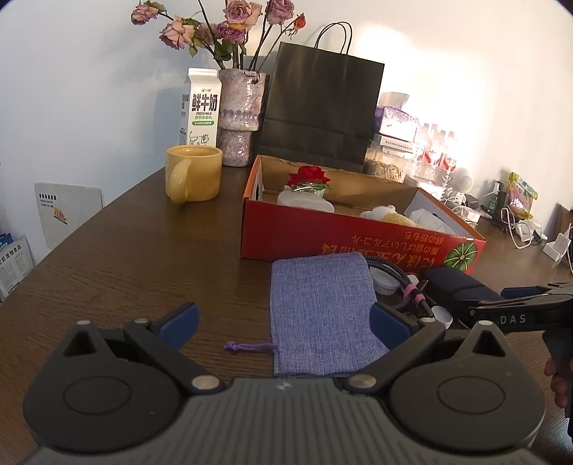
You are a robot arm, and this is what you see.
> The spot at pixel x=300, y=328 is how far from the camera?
Close to 21.1 centimeters.
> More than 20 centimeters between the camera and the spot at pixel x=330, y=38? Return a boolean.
true
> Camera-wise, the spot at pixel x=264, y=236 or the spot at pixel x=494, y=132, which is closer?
The spot at pixel x=264, y=236 is the nearer one.
